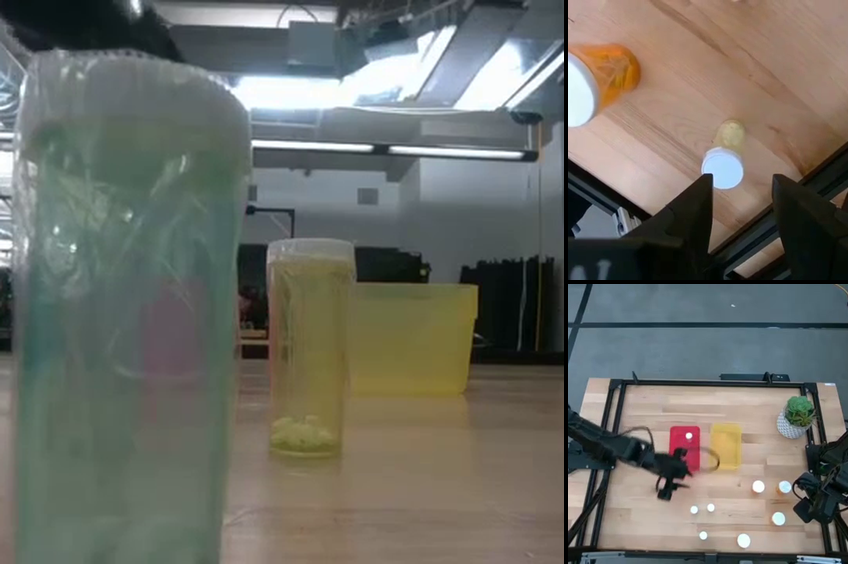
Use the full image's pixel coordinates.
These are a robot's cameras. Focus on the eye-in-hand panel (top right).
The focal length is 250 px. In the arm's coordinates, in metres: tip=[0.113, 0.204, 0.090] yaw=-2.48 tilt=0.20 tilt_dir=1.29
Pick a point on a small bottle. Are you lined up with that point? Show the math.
Small bottle: pixel (723, 167)
Going straight down, the gripper lands at: (756, 107)
Offset right in the image ≈ -0.016 m
Offset up in the image ≈ -0.017 m
Image right, in the arm's axes = (cos(yaw), sin(yaw)) = (cos(-2.48), sin(-2.48)) = (-0.789, -0.614)
Image up, in the arm's axes = (-sin(yaw), cos(yaw)) = (0.614, -0.789)
Move = offset right * image right + offset up * image up = -0.016 * (-0.789, -0.614) + (-0.017) * (0.614, -0.789) = (0.002, 0.023) m
Target = tip + move = (0.113, 0.204) + (0.002, 0.023) = (0.115, 0.227) m
Distance to move = sqrt(0.002^2 + 0.023^2) = 0.023 m
Lined up (within 0.02 m)? 0.023 >= 0.02, so no
